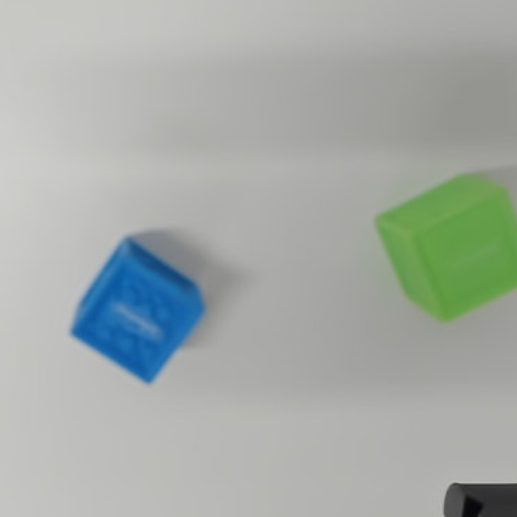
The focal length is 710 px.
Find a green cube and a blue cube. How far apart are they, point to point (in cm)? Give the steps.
Green cube: pixel (455, 246), depth ≈ 37.2 cm
Blue cube: pixel (141, 308), depth ≈ 38.0 cm
Gap across the image ≈ 16.7 cm
Depth gap = 38.0 - 37.2 = 0.8 cm
Total distance = √(gap across the image² + depth gap²) = √(16.7² + 0.8²) = 16.7 cm
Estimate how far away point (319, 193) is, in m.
0.41
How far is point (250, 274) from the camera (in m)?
0.43
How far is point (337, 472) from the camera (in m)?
0.47
